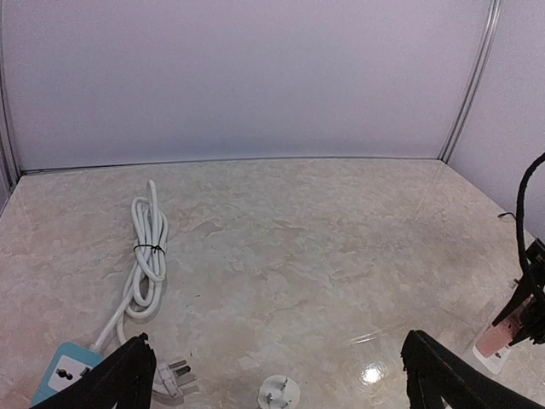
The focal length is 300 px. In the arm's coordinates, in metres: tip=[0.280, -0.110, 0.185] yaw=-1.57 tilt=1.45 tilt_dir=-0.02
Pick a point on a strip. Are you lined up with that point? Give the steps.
Strip: pixel (490, 363)
Where the gripper would land if lowered straight down: below the image
Error right in the image ≈ 0.278 m
Error up in the image ≈ 0.055 m
Image right, in the arm's axes = (cos(yaw), sin(yaw)) = (cos(-1.57), sin(-1.57)) = (0.001, -1.000)
Image up, in the arm's axes = (-sin(yaw), cos(yaw)) = (1.000, 0.001)
Move = error right × image right + error up × image up = 0.278 × (0.001, -1.000) + 0.055 × (1.000, 0.001) = (0.055, -0.278) m
Goal = tip + move = (0.280, -0.110) + (0.055, -0.278) = (0.335, -0.388) m
Length of the move = √(0.055² + (-0.278)²) = 0.283 m
Lined up (within 0.02 m)? 0.283 ≥ 0.02, so no
